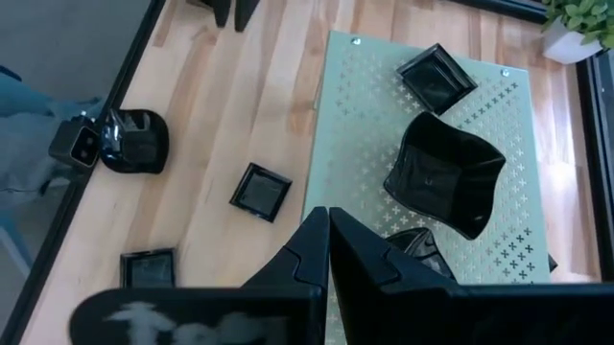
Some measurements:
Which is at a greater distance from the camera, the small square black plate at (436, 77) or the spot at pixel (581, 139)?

The spot at pixel (581, 139).

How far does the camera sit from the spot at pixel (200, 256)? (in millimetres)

388 millimeters.

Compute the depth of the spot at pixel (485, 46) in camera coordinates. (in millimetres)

551 millimeters.

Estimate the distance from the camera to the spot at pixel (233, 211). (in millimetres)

410 millimeters.

